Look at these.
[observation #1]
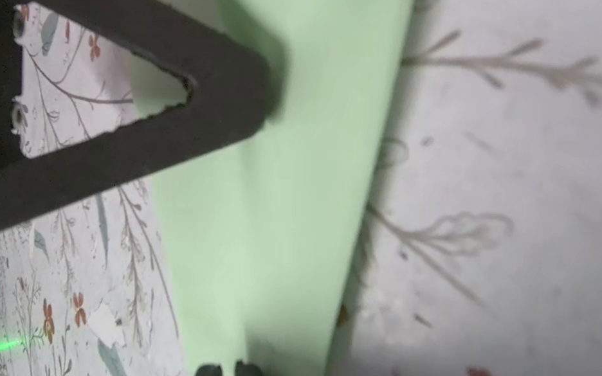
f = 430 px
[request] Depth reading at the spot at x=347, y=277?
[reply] 3.3in
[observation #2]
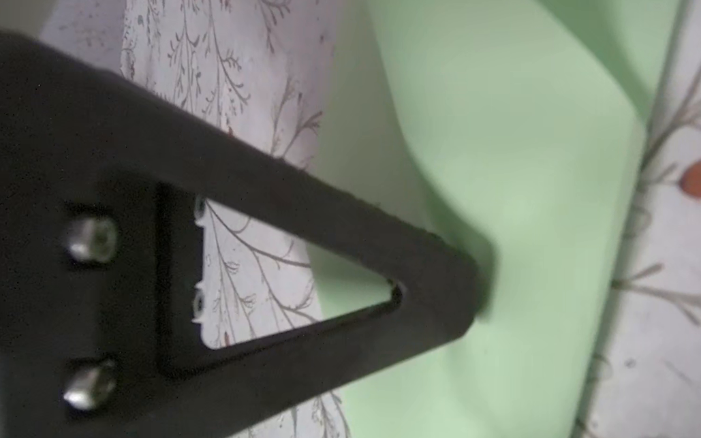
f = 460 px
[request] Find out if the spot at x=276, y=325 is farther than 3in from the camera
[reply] yep
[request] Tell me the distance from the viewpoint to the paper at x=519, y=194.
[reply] 3.2in
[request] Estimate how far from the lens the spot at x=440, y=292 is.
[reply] 3.4in
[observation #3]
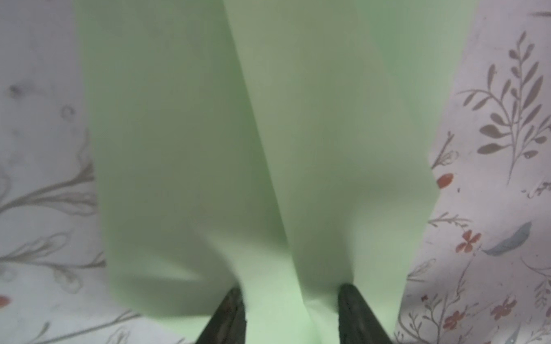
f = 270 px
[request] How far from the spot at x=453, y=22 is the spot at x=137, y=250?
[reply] 4.3in
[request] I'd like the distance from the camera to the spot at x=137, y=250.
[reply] 3.3in
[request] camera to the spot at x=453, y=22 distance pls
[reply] 2.9in
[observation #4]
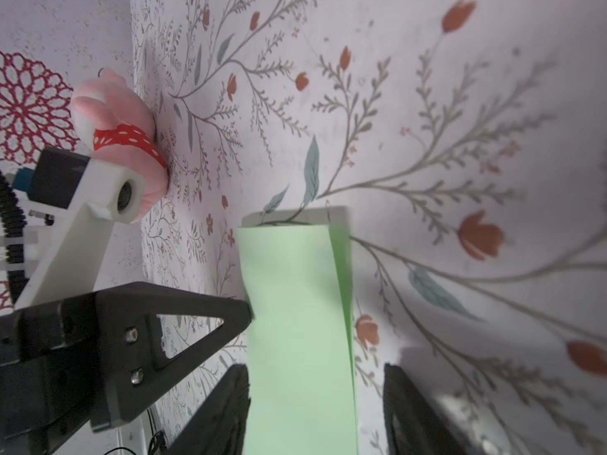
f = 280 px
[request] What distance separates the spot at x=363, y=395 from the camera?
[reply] 4.3in
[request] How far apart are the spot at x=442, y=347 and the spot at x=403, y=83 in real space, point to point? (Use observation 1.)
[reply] 1.5in
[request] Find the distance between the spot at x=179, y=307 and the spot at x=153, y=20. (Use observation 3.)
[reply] 3.2in
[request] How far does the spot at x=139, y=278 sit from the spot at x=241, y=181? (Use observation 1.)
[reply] 2.5in
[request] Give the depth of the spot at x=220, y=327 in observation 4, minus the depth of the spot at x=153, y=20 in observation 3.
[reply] 4.6in
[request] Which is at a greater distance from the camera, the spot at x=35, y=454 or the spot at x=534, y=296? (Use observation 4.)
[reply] the spot at x=35, y=454
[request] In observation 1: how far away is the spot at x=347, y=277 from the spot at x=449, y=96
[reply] 1.4in
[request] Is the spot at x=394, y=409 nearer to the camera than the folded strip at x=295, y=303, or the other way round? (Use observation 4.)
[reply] the spot at x=394, y=409
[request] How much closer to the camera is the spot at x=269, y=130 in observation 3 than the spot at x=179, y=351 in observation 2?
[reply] 1.0in
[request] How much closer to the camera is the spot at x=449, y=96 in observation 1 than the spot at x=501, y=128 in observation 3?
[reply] 1.0in
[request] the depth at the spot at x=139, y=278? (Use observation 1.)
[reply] 5.4in
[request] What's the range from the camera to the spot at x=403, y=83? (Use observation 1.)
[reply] 2.9in
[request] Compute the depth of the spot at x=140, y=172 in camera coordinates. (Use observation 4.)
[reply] 12.1in
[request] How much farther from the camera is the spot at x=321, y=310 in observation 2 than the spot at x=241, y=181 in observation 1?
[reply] 2.2in
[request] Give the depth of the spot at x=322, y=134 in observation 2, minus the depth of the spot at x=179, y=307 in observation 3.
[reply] 2.3in
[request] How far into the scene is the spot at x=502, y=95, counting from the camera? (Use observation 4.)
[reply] 2.6in
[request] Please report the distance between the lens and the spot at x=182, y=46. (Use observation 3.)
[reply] 2.5in
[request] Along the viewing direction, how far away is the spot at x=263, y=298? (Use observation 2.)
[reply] 7.5in
